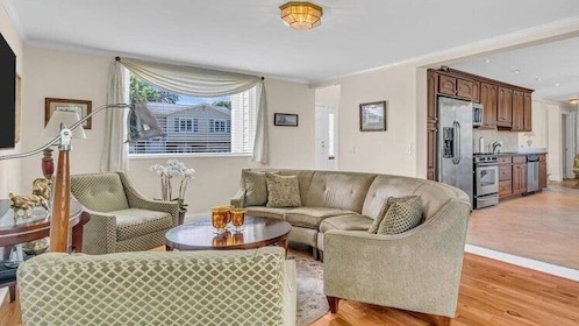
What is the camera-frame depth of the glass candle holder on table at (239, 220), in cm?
279.1
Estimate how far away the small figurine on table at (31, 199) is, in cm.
204.7
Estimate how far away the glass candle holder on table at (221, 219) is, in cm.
271.5
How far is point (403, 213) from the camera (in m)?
2.395
